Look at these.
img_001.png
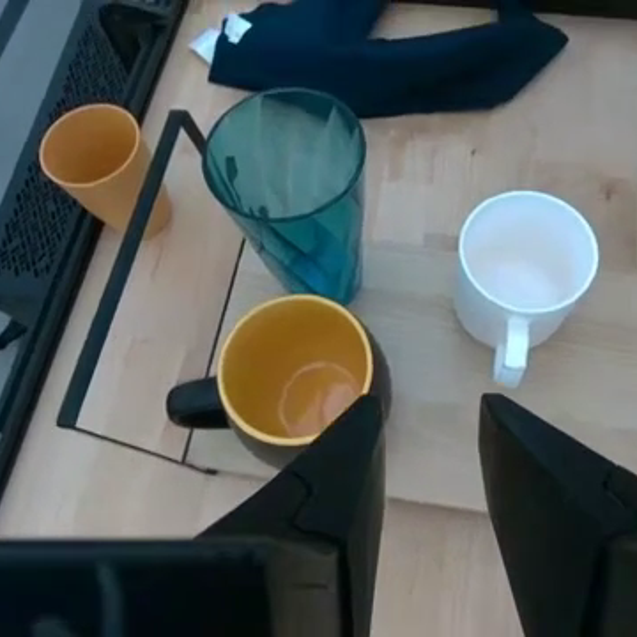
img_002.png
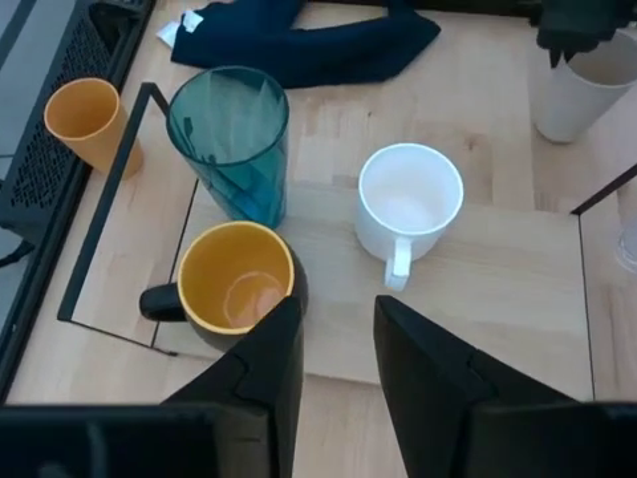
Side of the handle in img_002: left.
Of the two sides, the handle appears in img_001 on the left.
